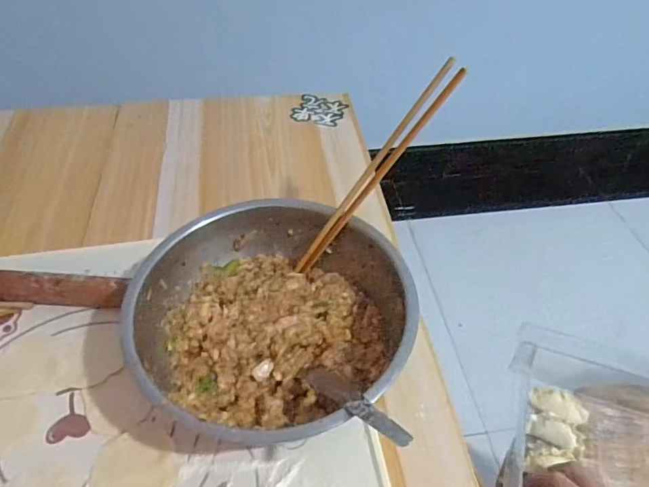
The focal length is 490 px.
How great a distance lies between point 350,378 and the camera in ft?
1.37

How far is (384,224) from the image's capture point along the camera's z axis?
0.57m

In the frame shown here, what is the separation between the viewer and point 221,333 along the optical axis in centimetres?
43.4

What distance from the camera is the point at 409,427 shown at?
409 millimetres

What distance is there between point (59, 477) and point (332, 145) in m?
0.49

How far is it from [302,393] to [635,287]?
113.3cm

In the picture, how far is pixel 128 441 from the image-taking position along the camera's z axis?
39.3 cm

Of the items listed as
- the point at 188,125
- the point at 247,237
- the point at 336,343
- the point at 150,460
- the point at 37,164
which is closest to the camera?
the point at 150,460

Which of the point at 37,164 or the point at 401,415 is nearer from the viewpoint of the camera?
the point at 401,415

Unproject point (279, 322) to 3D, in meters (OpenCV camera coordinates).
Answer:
(-0.039, 0.070, 0.432)

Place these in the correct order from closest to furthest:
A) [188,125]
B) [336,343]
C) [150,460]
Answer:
[150,460] → [336,343] → [188,125]

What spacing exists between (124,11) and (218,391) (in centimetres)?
126.5

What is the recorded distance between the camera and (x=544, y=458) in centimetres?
46.2

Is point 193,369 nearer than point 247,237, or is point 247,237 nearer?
point 193,369

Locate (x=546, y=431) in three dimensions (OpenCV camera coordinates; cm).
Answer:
(22.0, 18.6, 48.4)

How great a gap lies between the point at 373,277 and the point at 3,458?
334 mm

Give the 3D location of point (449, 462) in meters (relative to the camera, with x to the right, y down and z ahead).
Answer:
(0.099, 0.174, 0.389)

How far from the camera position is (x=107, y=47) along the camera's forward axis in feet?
4.23

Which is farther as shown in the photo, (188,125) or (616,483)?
(188,125)

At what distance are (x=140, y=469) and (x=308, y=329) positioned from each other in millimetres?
170

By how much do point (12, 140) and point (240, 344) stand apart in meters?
0.49

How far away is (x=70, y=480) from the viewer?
0.37 metres

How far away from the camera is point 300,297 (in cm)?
45.6
